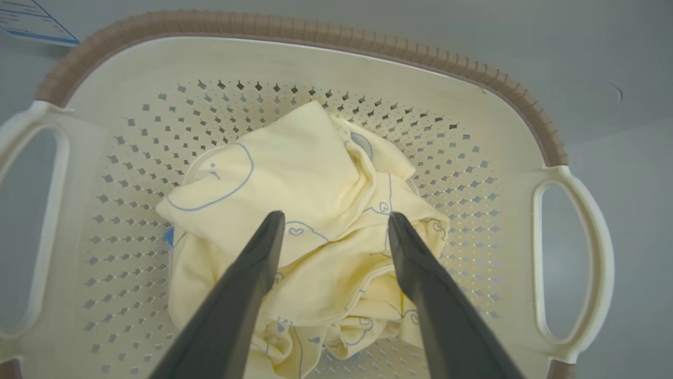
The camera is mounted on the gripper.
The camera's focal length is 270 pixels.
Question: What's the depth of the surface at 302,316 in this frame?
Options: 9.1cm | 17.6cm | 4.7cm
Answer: 17.6cm

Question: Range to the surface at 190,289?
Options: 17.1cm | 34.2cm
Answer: 17.1cm

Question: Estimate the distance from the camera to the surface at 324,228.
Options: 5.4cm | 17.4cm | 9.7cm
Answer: 17.4cm

